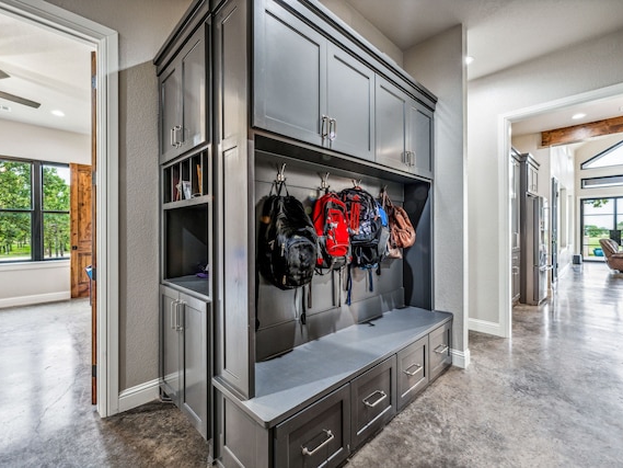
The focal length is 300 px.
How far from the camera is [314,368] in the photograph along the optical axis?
1686 millimetres

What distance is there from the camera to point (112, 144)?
6.34 ft

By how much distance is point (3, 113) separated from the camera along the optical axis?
433cm

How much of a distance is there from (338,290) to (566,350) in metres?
2.59

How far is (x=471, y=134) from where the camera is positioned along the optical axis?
3.82 m

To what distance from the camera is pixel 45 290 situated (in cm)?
495

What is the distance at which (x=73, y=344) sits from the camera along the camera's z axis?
3.12 metres

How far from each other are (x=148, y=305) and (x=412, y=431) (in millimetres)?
1914

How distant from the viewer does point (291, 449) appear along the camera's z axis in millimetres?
1319

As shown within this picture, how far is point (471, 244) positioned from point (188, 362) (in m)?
3.42

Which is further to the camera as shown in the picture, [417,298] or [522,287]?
[522,287]

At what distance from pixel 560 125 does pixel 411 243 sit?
15.7 feet

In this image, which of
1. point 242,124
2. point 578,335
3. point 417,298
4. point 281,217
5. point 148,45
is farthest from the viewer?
point 578,335

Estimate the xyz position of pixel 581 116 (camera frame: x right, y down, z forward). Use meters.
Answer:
(4.40, -1.91, 5.10)

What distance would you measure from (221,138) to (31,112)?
4.78 meters

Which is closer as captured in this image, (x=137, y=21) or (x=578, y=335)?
(x=137, y=21)

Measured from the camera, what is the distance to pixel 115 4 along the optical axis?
194 cm

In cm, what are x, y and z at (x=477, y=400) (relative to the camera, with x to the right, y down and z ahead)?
(118, 119, 220)

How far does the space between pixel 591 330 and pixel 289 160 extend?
4.23 m

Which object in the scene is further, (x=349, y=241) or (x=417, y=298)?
(x=417, y=298)

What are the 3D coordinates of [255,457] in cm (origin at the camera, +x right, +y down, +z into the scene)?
(-24, 96, 129)

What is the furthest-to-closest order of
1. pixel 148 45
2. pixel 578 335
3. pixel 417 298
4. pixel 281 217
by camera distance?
pixel 578 335
pixel 417 298
pixel 148 45
pixel 281 217

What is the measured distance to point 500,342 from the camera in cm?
335
